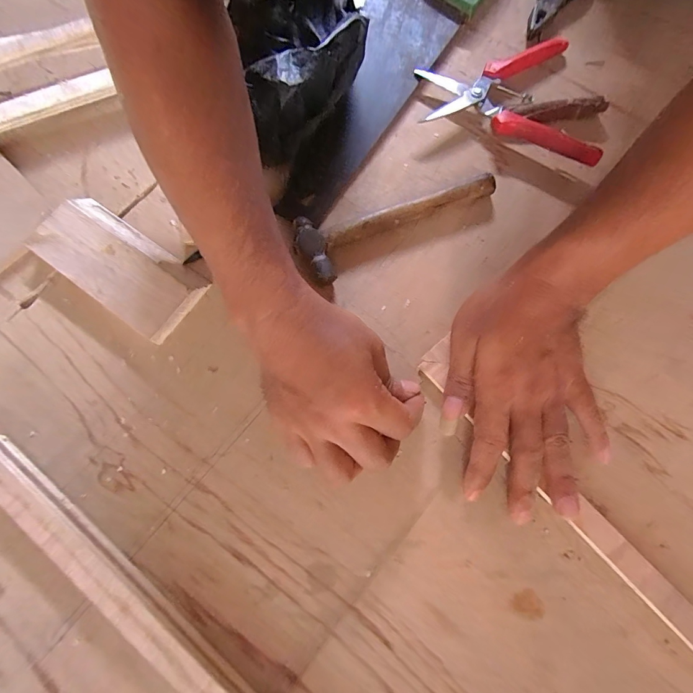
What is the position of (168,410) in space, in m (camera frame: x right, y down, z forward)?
(-0.147, 0.053, 0.315)

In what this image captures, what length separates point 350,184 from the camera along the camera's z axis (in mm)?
361

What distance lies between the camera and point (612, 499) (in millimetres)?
281

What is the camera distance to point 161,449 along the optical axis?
0.309 metres

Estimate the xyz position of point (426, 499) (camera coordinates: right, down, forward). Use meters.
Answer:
(0.061, 0.116, 0.289)

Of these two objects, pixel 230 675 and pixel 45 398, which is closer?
pixel 230 675

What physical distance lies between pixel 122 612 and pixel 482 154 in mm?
474

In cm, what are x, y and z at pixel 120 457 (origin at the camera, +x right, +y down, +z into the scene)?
(-18.3, 9.0, 30.8)

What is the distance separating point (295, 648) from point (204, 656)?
6.0 centimetres

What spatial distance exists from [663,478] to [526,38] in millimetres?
440

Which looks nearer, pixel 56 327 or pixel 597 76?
pixel 56 327

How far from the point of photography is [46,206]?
1.160 ft

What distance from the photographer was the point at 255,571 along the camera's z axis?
282 mm

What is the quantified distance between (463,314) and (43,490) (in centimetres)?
34.5

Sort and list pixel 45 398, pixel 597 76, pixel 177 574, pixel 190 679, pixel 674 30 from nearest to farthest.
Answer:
pixel 190 679
pixel 177 574
pixel 45 398
pixel 597 76
pixel 674 30

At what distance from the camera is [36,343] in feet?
1.066

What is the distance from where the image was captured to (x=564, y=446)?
276 millimetres

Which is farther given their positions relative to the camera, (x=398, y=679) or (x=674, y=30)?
(x=674, y=30)

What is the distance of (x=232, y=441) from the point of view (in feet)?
1.009

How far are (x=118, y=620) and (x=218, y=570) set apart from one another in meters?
0.067

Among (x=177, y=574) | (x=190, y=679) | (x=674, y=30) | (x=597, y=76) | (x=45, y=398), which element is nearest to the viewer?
(x=190, y=679)

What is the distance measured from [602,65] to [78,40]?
1.726 ft

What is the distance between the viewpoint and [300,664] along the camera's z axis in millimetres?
261
